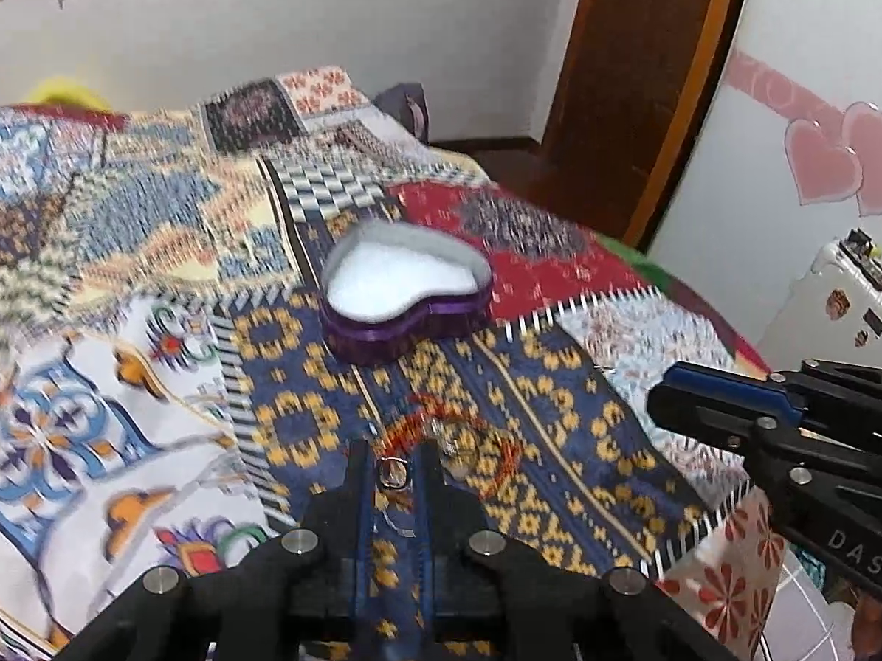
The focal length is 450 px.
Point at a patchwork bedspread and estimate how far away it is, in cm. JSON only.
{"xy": [122, 389], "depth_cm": 18.7}
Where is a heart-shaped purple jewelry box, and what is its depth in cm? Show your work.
Pixel: (396, 282)
Opposite edges: (322, 288), (489, 303)
Size in the image = sqrt((489 - 322)**2 + (303 - 288)**2) = 168 px
Physical size ~ 9.4 cm
Distance from the camera = focal length * physical size / size in the image = 450 * 9.4 / 168 = 25.2 cm
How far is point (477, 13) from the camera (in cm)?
144.1
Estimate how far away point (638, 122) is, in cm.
151.6
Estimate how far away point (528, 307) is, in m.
0.28
